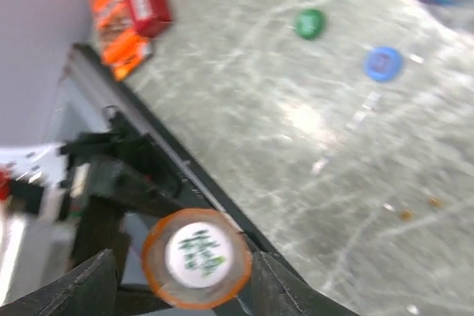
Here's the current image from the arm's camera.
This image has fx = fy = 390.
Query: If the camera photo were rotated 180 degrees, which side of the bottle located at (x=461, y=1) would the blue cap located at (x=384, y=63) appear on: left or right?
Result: Right.
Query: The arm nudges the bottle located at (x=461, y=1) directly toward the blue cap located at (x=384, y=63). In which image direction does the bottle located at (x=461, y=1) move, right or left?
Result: Left.
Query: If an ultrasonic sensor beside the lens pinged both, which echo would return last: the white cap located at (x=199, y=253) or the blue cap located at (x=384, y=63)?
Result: The blue cap.
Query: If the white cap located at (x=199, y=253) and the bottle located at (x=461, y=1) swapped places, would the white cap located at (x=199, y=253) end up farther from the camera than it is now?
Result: Yes.
